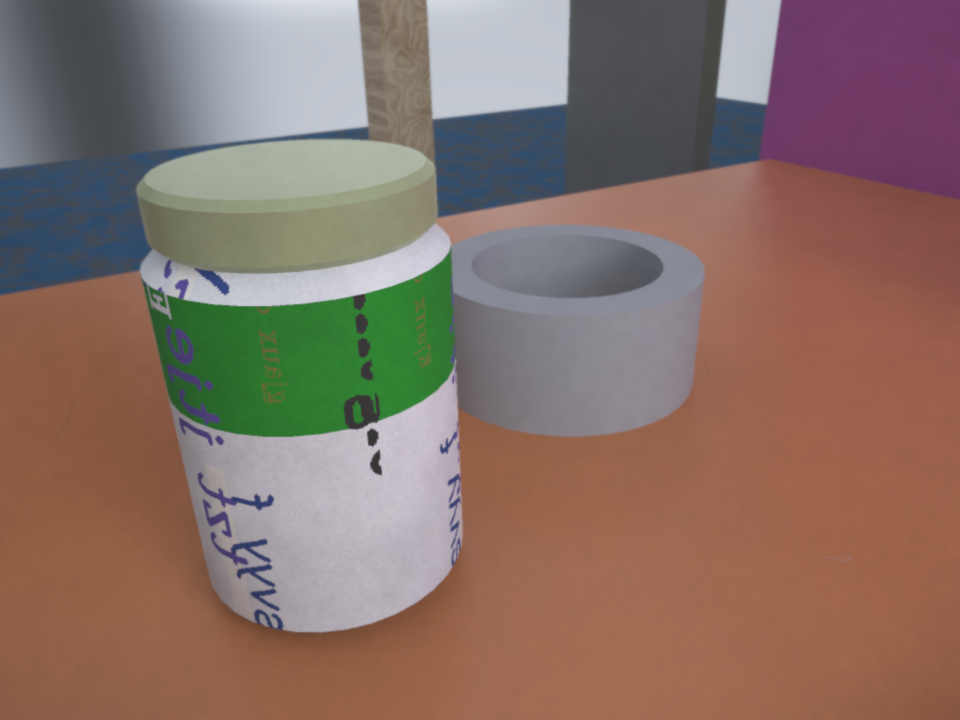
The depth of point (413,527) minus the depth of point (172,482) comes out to -0.071 meters.
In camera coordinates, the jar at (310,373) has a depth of 0.161 meters.
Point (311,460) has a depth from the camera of 0.170 meters.
